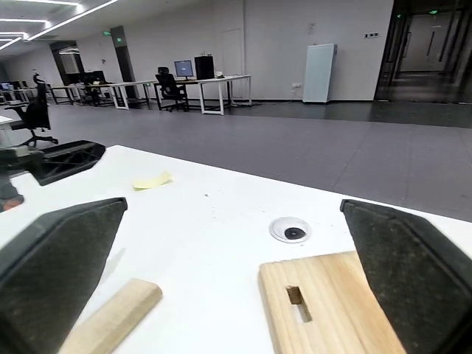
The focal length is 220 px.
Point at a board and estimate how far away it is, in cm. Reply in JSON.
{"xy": [108, 326], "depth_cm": 20.2}
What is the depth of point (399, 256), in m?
0.065
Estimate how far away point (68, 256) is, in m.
0.063
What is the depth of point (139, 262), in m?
0.304
